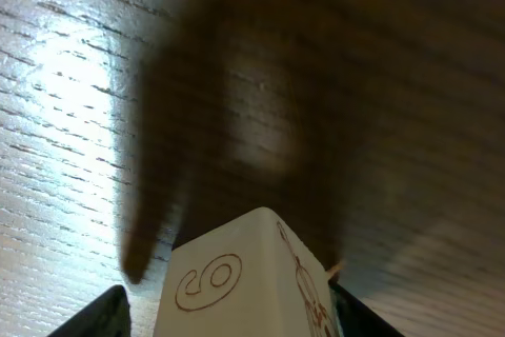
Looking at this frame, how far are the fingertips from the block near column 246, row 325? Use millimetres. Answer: 38 millimetres.
